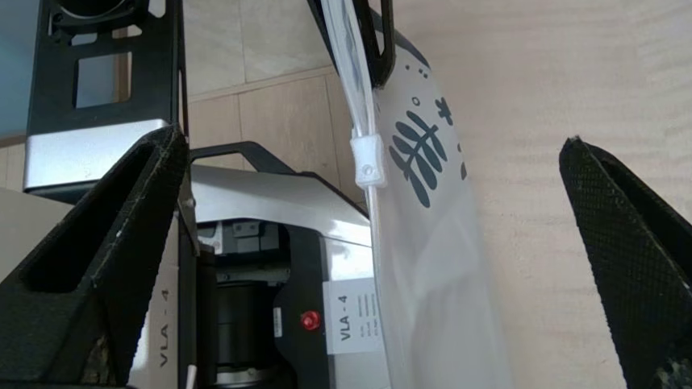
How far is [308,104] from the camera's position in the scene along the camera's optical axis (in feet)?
3.845

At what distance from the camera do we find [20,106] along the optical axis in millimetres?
1131

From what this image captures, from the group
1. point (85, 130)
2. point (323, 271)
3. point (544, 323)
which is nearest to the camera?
point (544, 323)

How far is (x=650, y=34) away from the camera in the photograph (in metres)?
0.254

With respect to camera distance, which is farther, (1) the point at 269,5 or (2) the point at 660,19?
(1) the point at 269,5

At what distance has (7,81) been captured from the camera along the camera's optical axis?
1023mm

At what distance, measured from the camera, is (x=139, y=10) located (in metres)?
0.507

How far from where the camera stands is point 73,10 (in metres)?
0.498

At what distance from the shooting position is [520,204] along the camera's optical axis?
244 mm

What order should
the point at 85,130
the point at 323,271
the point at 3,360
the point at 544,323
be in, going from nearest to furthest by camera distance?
1. the point at 3,360
2. the point at 544,323
3. the point at 85,130
4. the point at 323,271

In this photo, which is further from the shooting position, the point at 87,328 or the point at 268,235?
the point at 268,235

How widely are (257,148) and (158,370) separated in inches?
21.56

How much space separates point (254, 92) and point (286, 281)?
562 millimetres

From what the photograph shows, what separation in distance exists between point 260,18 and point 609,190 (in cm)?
128.2

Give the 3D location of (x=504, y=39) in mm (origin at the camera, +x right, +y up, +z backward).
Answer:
(82, 81, -268)

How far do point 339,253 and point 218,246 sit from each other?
223 millimetres

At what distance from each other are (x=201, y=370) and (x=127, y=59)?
321mm

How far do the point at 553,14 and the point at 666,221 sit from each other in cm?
20.7

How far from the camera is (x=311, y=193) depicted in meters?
0.839

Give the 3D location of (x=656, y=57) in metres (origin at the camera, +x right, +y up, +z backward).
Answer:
(0.150, 0.066, -0.250)

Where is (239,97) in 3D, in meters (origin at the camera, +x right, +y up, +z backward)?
(-0.255, 0.231, -1.222)

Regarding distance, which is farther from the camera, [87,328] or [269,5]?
[269,5]

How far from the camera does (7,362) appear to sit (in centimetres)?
6.2
